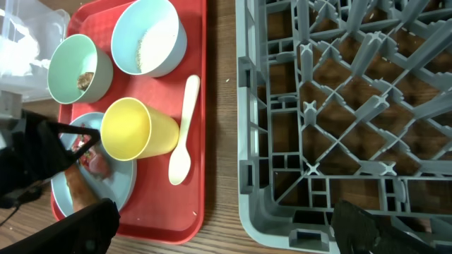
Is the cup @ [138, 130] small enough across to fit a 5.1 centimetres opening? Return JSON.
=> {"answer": false}
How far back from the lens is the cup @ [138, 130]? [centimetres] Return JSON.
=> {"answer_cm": 32.0}
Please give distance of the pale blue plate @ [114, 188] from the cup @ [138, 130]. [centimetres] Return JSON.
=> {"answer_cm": 11.8}
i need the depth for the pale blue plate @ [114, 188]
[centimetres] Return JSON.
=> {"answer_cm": 36.5}
